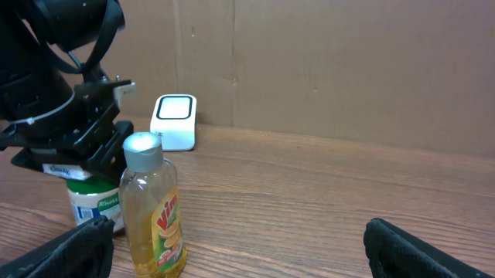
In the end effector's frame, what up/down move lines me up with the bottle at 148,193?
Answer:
down by 62 mm
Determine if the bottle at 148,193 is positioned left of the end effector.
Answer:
yes
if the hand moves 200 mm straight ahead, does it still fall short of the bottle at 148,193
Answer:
no
